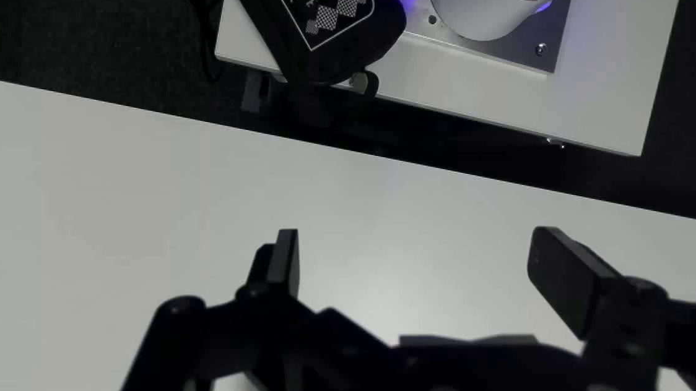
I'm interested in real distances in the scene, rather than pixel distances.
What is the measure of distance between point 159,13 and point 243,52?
89.1 cm

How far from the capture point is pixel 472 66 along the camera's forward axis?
0.574 meters

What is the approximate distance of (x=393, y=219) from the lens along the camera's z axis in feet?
1.877

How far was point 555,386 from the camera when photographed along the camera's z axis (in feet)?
0.256

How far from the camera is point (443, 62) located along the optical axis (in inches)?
22.26

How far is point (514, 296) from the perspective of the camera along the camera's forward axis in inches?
24.22

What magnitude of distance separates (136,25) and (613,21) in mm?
1172

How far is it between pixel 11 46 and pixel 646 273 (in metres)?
1.564

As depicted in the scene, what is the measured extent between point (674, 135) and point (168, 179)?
1.693 meters

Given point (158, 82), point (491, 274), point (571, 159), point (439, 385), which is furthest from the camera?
point (571, 159)

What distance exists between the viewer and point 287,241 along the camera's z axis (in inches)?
5.65

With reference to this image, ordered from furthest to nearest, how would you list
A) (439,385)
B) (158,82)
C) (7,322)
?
(158,82)
(7,322)
(439,385)

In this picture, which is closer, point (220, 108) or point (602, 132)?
point (602, 132)

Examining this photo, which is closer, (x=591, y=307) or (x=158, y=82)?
(x=591, y=307)

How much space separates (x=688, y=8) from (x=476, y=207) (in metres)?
1.488

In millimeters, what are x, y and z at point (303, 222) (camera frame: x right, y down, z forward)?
(-59, 35, 549)

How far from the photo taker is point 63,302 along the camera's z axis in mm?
496

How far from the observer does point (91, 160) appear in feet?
1.618

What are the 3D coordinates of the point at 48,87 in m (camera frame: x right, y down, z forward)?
(-0.848, -0.307, 1.171)

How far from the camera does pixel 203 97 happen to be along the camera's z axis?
124.6 centimetres

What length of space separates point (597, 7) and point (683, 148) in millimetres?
1242

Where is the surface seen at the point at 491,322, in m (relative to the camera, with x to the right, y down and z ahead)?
(0.203, 0.181, 0.611)
